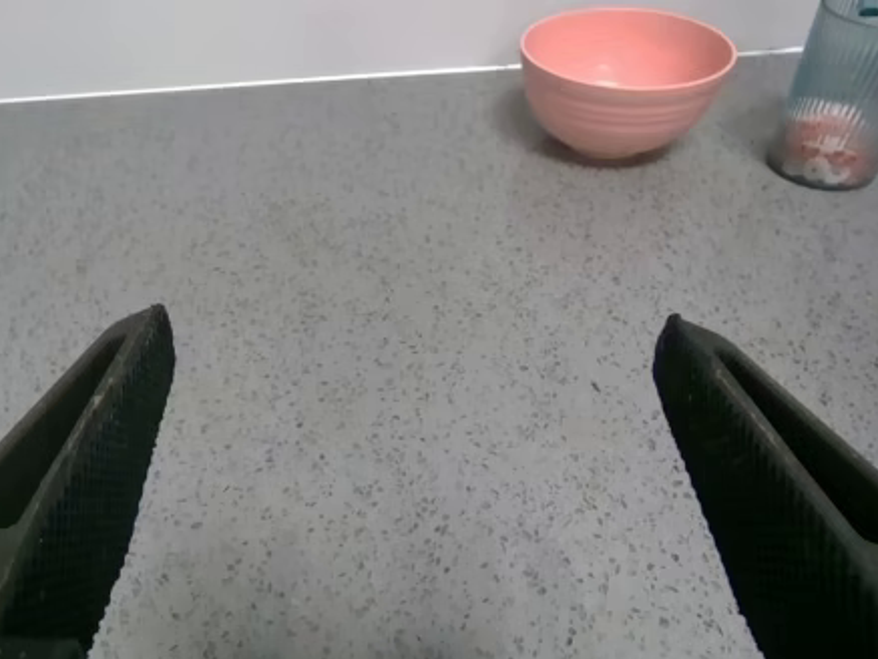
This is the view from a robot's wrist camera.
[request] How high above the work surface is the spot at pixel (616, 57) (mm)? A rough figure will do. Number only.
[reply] 48
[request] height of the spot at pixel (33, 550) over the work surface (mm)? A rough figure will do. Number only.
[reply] 194
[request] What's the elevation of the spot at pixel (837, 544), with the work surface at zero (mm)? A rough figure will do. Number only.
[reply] 189
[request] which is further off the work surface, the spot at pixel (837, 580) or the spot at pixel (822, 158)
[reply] spot at pixel (837, 580)
